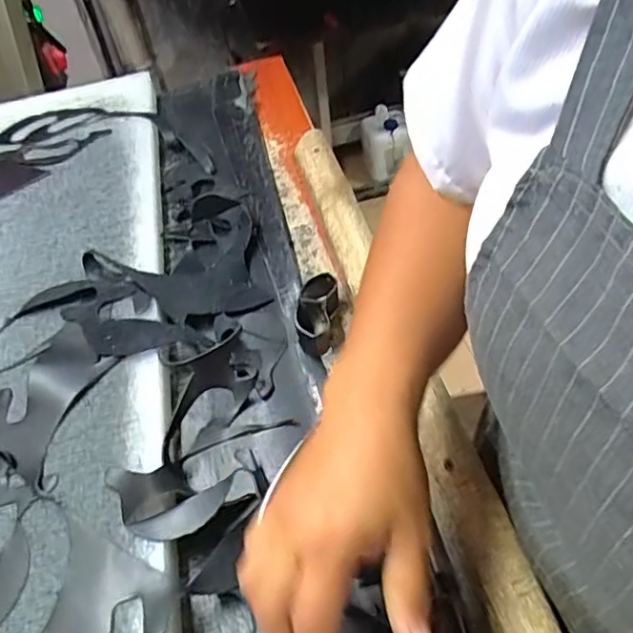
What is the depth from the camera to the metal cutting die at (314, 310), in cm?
57.7
